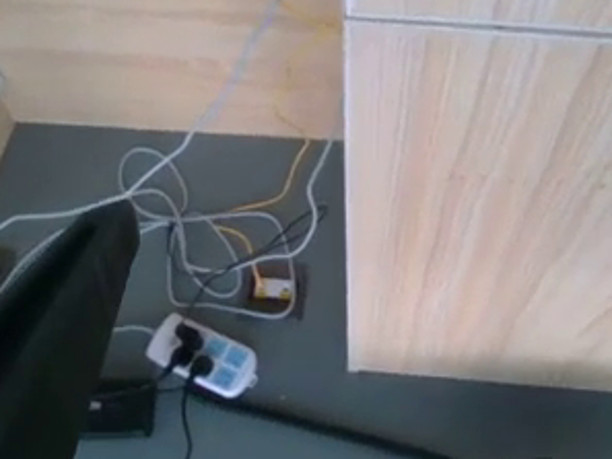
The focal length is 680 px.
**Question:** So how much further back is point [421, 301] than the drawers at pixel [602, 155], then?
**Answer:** 27.0 centimetres

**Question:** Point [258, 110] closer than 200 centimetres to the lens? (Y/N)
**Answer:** Y

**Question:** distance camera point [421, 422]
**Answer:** 103.6 centimetres

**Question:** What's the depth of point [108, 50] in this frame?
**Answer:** 111.6 centimetres

